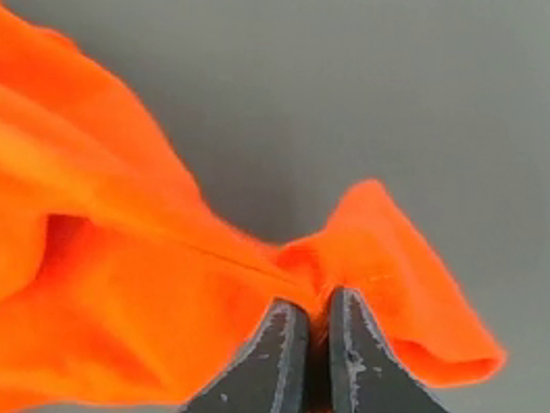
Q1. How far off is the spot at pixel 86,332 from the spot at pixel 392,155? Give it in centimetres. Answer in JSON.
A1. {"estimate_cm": 18.6}

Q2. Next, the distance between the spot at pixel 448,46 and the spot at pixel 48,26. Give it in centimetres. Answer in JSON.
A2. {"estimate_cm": 23.3}

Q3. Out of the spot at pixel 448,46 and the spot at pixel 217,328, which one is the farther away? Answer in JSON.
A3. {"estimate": "spot at pixel 448,46"}

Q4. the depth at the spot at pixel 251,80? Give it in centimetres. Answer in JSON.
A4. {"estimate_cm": 46.8}

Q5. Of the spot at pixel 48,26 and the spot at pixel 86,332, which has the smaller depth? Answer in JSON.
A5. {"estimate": "spot at pixel 86,332"}

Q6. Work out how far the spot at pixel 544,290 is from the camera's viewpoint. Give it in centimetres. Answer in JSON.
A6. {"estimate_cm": 42.8}

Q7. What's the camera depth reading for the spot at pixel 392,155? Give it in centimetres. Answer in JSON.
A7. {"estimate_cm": 45.1}

